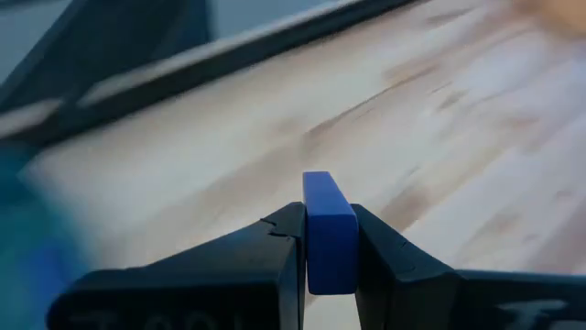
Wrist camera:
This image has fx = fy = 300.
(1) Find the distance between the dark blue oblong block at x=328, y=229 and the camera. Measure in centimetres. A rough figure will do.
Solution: About 8 centimetres.
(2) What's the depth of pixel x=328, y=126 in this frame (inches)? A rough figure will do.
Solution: About 12 inches.
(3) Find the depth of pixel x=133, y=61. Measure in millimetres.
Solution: About 289 millimetres.
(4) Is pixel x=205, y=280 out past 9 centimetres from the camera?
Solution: No.
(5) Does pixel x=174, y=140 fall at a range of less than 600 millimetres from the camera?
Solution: Yes.
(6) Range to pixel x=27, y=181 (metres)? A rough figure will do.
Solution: About 0.24 metres.
